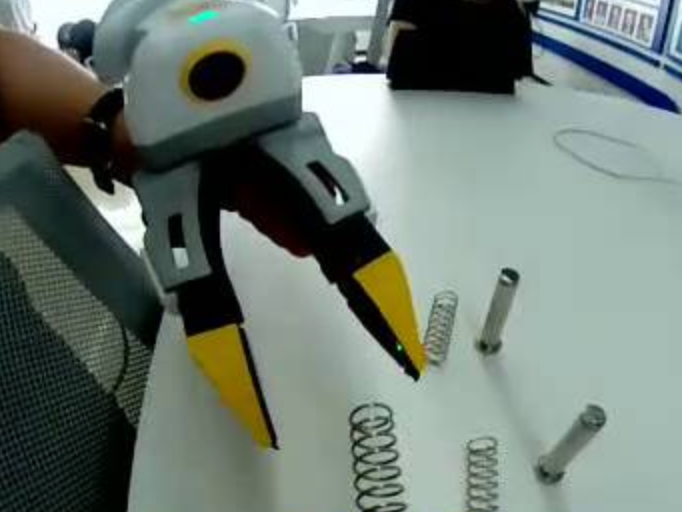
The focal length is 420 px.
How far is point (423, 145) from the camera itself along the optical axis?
483 millimetres

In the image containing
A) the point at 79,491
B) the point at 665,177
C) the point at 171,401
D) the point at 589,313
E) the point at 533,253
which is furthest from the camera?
the point at 665,177

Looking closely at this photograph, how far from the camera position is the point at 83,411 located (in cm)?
20.1

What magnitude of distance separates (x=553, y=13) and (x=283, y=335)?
4378 millimetres

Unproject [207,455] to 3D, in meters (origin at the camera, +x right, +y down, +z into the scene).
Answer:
(-0.073, 0.101, 0.195)

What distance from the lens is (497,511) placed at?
0.163 meters

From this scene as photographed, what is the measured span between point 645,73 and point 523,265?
306.5cm

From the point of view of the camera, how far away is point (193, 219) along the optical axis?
0.168 meters

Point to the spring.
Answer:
[375,473]

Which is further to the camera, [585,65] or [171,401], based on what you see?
[585,65]

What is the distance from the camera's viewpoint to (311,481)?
0.599ft

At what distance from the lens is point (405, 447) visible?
0.195 metres

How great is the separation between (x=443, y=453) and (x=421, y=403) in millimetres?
32

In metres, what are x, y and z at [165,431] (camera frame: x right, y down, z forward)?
(-0.102, 0.093, 0.207)

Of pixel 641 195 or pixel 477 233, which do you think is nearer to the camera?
pixel 477 233

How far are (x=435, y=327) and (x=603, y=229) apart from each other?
8.94 inches

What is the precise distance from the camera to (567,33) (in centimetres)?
310.4

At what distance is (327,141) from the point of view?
19.0 cm
